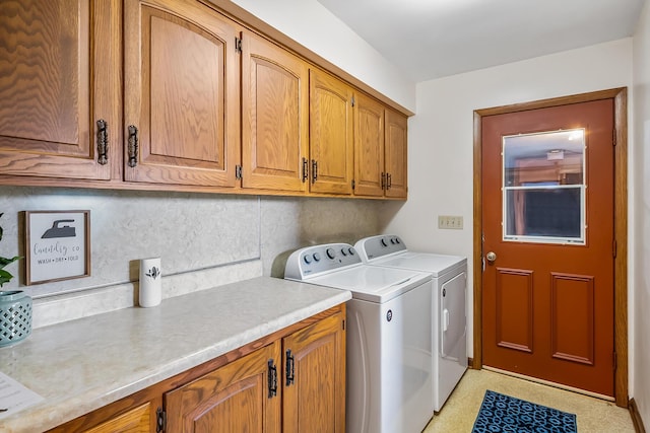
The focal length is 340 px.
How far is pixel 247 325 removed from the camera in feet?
3.79

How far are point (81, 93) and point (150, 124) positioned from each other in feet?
0.69

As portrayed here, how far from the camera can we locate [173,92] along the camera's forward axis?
4.06 feet

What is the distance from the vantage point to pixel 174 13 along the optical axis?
48.8 inches

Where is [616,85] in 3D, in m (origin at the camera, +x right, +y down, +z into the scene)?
(1.88, -0.84, 2.21)

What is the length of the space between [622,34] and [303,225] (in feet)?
7.62

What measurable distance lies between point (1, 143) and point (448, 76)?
2827mm

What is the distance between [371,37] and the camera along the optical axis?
217cm

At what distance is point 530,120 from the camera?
2.53 m

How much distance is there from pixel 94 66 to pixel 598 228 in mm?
2885

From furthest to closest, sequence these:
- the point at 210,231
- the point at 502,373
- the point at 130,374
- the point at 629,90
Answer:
the point at 502,373 > the point at 629,90 > the point at 210,231 > the point at 130,374

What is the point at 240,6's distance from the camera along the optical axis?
1376 millimetres

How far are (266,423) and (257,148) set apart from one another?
110 centimetres

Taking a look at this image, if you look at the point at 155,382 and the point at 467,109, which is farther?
the point at 467,109

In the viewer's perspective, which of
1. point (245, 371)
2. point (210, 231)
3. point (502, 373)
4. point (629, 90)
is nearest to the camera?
point (245, 371)

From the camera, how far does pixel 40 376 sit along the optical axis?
2.66 feet

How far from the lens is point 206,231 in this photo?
5.55 ft

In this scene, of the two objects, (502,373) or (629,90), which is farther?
(502,373)

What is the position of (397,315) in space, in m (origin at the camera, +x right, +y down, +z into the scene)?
(0.36, 0.49, 1.68)

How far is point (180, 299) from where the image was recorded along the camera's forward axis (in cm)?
147

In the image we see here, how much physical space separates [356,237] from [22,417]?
7.73 ft

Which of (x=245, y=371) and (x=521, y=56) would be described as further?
(x=521, y=56)

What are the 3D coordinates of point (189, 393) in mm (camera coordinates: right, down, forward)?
(-376, 493, 953)
